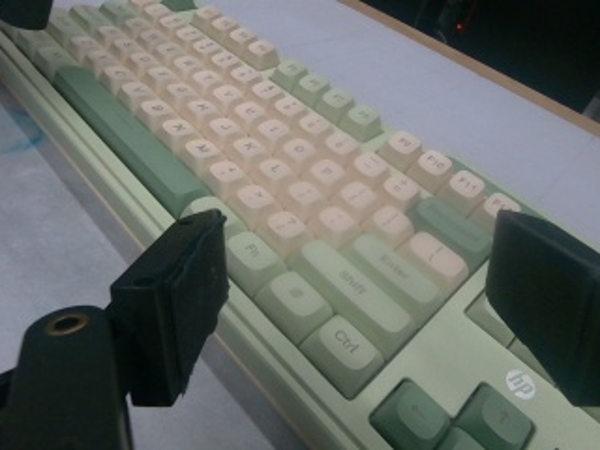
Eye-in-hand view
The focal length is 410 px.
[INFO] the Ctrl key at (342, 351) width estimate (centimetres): 2.1
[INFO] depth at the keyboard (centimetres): 19.7
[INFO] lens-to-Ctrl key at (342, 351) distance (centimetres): 12.6
